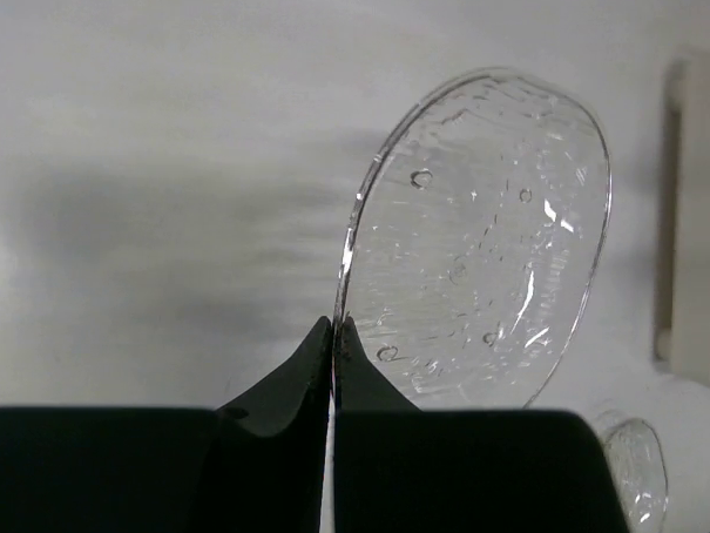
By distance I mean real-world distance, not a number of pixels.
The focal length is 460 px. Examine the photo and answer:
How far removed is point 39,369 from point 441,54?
0.261m

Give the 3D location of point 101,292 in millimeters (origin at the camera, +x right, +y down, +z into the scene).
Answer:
(-102, 11, 184)

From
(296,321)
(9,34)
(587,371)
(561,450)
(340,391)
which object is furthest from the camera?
(587,371)

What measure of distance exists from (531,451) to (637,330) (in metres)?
0.451

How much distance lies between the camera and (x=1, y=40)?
16.5cm

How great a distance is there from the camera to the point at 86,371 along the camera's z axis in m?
0.182

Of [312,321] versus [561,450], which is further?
[312,321]

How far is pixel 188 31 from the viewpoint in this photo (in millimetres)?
199

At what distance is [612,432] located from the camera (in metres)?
0.392

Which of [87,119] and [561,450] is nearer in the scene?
[561,450]

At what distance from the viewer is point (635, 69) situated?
392mm

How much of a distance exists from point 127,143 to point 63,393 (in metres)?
0.103

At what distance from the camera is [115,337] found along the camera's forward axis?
0.614ft

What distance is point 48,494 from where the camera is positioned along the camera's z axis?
0.099 ft

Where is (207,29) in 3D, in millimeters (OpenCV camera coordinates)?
(-66, -105, 204)

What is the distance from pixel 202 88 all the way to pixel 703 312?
0.415 metres

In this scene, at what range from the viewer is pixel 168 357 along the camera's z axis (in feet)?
0.651

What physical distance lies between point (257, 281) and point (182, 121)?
78 mm

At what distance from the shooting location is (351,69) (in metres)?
0.243

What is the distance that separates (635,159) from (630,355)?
17.1 cm

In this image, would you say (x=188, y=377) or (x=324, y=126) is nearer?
(x=188, y=377)

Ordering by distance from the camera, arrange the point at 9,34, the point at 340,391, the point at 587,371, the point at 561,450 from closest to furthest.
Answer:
the point at 561,450
the point at 340,391
the point at 9,34
the point at 587,371

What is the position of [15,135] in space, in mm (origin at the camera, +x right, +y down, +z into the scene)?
(-125, -48, 168)
